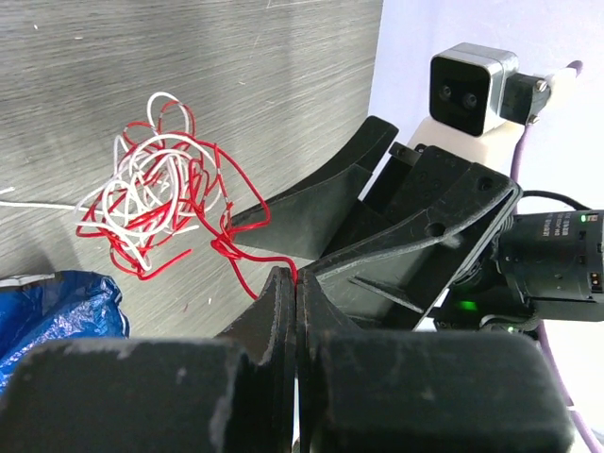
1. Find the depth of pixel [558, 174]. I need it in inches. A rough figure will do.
20 inches
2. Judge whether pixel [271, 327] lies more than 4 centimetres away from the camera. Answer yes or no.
yes
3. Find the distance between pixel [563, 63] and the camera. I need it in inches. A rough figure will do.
18 inches
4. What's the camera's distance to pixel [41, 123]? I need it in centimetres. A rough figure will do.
21 centimetres
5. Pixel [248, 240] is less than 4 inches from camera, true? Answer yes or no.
no
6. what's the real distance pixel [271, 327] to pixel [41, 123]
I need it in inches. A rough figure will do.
8 inches
